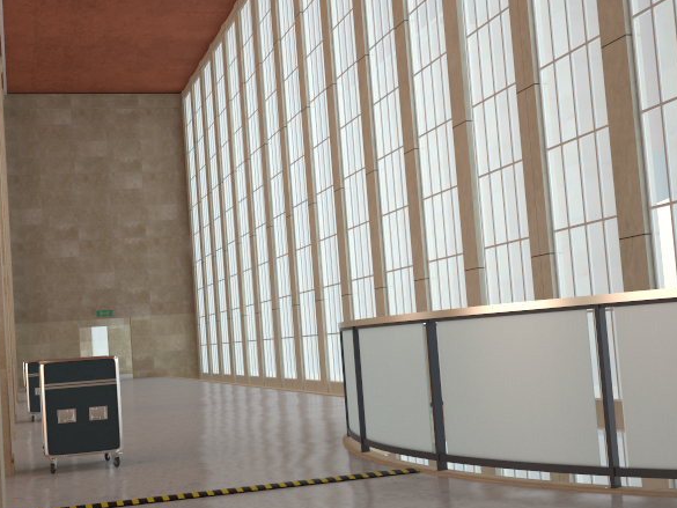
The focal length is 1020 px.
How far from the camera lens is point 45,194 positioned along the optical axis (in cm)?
6049

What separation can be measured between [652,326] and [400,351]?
3599mm

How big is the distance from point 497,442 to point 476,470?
1515cm

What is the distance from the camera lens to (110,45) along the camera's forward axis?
2069 inches

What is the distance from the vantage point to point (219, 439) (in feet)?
56.3

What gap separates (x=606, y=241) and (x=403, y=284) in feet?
34.7

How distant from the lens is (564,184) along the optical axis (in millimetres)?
20485

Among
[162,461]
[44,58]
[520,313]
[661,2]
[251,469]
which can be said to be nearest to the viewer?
[520,313]

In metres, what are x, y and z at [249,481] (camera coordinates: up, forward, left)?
(-2.58, 11.55, 1.01)

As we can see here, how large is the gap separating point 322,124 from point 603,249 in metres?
18.1

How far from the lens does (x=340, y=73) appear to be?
33.6 m

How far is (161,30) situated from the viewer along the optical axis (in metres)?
50.8

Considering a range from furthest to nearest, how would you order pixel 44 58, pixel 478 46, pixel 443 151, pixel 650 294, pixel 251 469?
pixel 44 58, pixel 443 151, pixel 478 46, pixel 251 469, pixel 650 294

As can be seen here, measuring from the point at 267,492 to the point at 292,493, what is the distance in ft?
1.09

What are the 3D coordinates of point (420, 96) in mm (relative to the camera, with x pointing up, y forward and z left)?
(4175, 27300, -2177)

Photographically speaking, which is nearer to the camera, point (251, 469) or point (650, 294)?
point (650, 294)

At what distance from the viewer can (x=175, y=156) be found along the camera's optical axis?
6305 centimetres

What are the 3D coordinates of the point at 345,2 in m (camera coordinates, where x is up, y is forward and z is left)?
(8.03, 32.88, -0.22)

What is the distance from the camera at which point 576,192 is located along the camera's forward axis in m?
20.0

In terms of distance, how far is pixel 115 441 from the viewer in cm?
1400

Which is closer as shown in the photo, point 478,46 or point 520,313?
point 520,313

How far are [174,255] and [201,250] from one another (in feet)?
13.1

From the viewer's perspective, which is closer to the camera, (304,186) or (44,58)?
(304,186)
